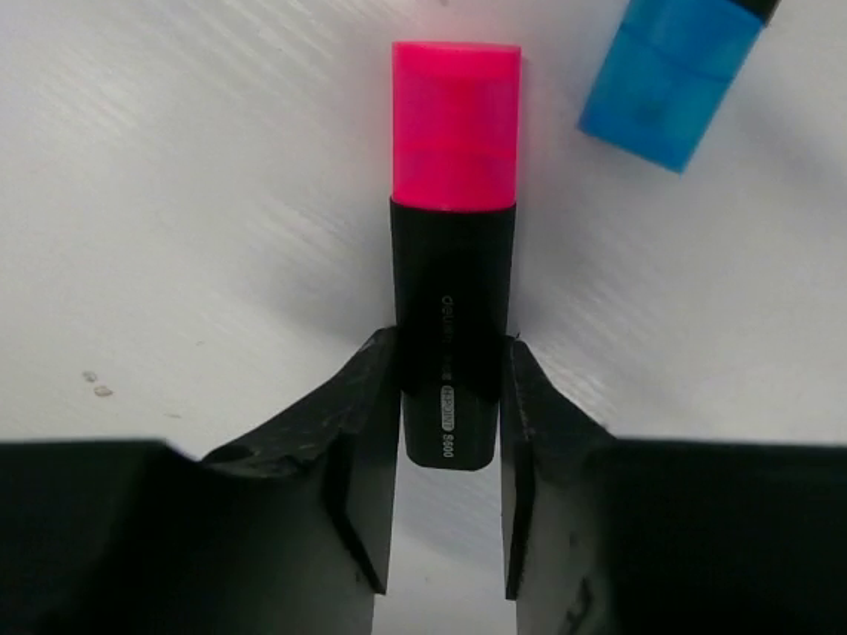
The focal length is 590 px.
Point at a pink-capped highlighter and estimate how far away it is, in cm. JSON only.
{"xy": [456, 92], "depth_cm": 10.9}
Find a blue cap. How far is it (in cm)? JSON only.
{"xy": [684, 42], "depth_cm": 11.0}
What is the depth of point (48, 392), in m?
0.153
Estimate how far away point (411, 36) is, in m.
0.121
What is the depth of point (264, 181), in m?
0.132
